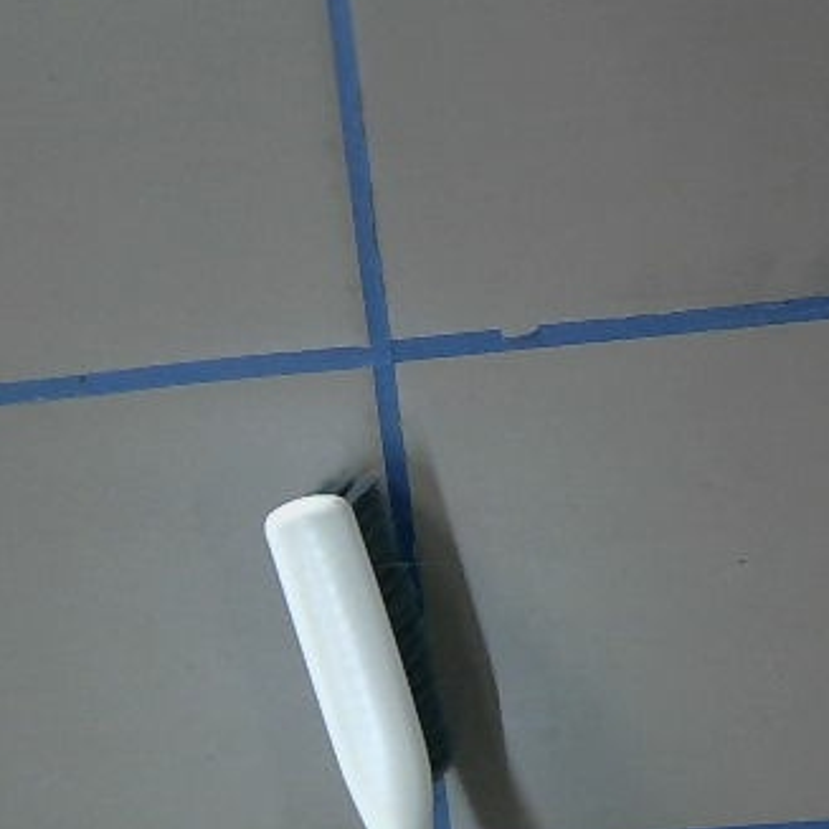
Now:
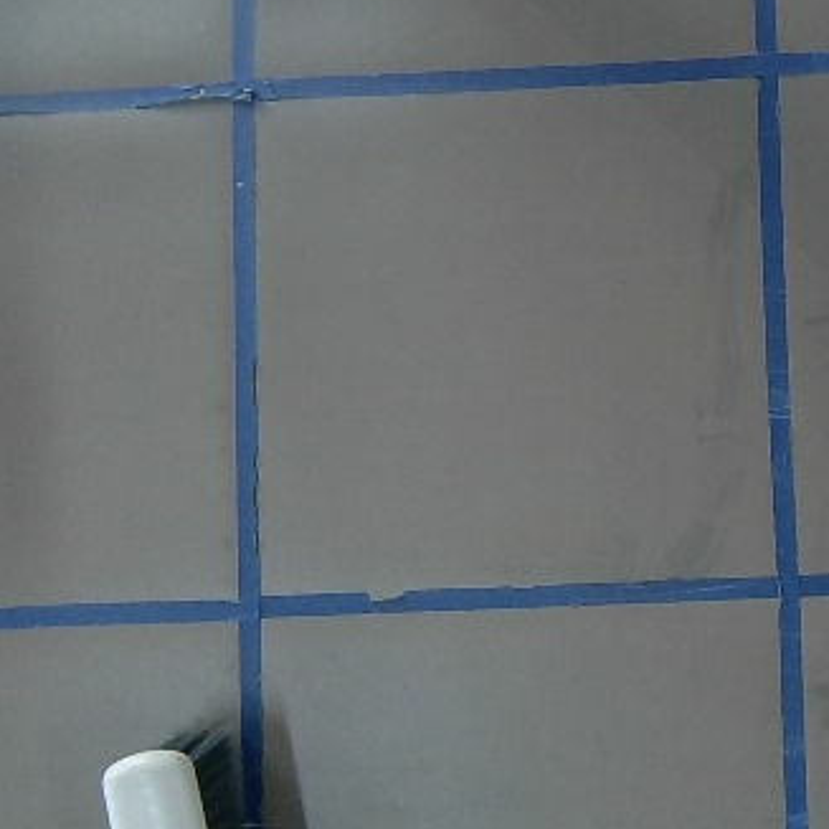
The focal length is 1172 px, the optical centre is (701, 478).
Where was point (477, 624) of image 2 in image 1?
[615, 355]
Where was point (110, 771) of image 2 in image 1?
[271, 519]
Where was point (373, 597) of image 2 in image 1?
[506, 333]
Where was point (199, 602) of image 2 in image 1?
[329, 350]
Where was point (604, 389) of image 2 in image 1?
[731, 94]
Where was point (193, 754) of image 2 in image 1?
[349, 497]
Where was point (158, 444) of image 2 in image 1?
[266, 187]
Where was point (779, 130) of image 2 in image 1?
out of view
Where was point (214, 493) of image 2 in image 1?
[330, 235]
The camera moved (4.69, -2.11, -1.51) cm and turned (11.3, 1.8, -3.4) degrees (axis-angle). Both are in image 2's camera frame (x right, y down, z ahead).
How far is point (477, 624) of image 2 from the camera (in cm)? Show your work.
In image 1: (615, 355)
Lens distortion: small
Corrected for the turn = (615, 355) rotated by (-11.3, -1.8, 3.4) degrees = (579, 581)
Shift in x = 579 - 477 = 102 px
Pixels from centre = 579 - 701 = -122 px
Depth = (focal length × move right - pixels from centre × move ahead) / shift = (1172 × 4.69 - (-122) × (-1.51)) / 102 = (5496.68 - 184.22) / 102 = 5312.46 / 102 = 52.1 cm
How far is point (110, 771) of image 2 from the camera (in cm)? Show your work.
In image 1: (271, 519)
Lens distortion: small
Corrected for the turn = (271, 519) rotated by (-11.3, -1.8, 3.4) degrees = (209, 729)
Shift in x = 209 - 110 = 99 px
Pixels from centre = 209 - 701 = -492 px
Depth = (focal length × move right - pixels from centre × move ahead) / shift = (1172 × 4.69 - (-492) × (-1.51)) / 99 = (5496.68 - 742.92) / 99 = 4753.76 / 99 = 48.0 cm
